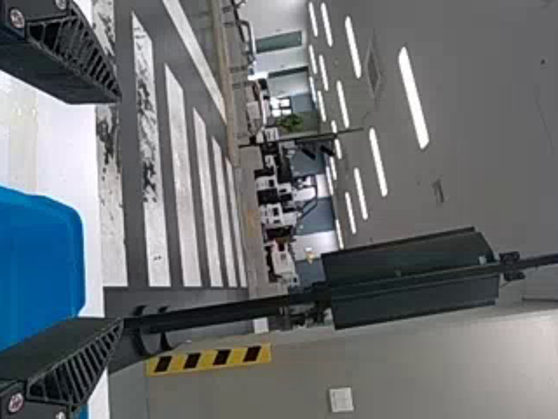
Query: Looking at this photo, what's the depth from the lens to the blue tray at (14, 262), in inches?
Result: About 16.6 in.
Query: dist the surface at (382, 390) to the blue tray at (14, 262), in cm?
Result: Best guess: 220.7 cm.
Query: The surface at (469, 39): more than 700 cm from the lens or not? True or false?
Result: false
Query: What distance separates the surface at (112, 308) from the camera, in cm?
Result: Estimated at 206.0 cm.
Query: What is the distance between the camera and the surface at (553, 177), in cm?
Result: 248.7 cm.
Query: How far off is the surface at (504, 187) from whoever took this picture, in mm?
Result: I'd estimate 3070 mm.
